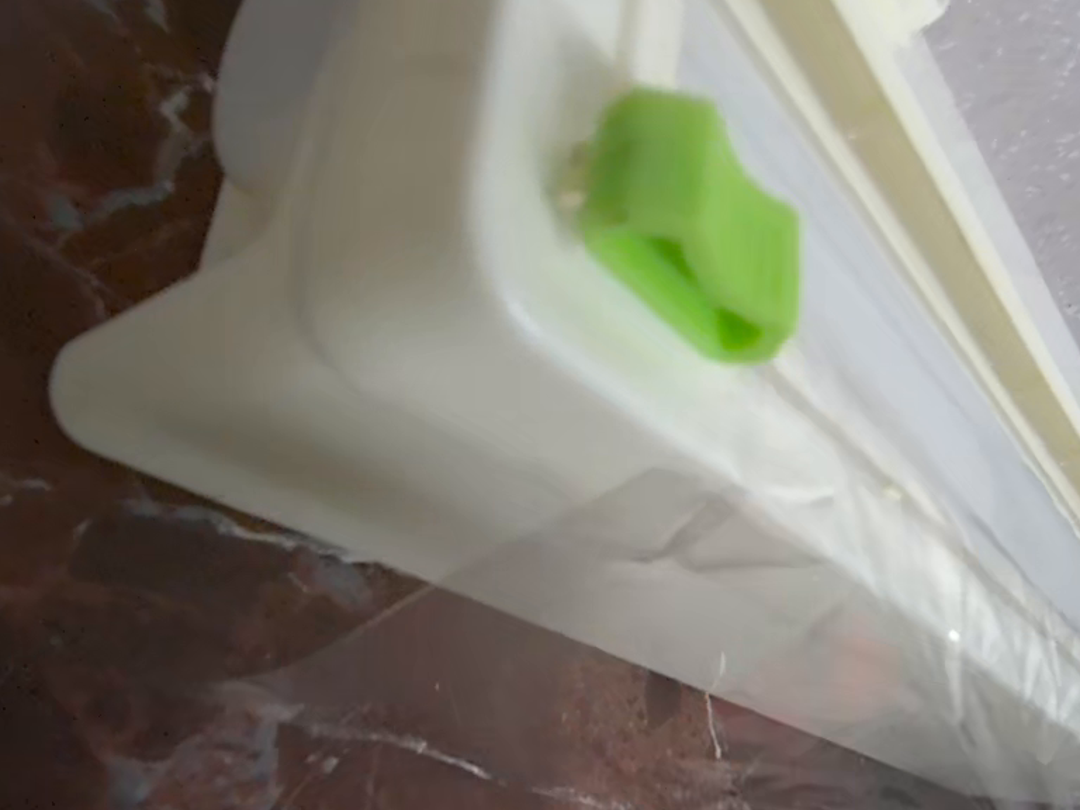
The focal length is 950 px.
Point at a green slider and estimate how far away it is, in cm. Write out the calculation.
Location: (692, 234)
Endpoints: (599, 127), (796, 324)
Size in the image = √((796 − 599)² + (324 − 127)²) = 279 px
Actual size ≈ 2.1 cm
Depth = focal length × actual size ÷ size in the image = 950 × 2.1 ÷ 279 = 7.2 cm
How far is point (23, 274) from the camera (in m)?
0.11
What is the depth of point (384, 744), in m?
0.15
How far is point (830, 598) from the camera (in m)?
0.12
